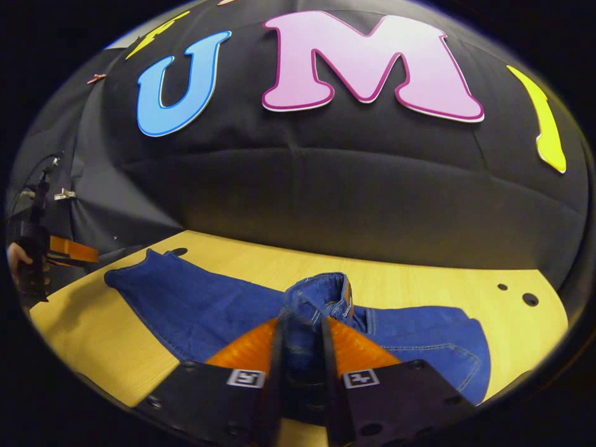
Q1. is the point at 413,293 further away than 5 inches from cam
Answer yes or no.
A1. Yes.

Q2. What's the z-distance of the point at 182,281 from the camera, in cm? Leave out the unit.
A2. 32.8

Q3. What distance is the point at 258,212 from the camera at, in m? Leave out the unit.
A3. 0.430

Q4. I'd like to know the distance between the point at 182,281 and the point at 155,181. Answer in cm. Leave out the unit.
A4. 37.2

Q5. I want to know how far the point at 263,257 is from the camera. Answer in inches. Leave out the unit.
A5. 17.3

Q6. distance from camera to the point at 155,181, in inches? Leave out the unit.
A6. 19.1

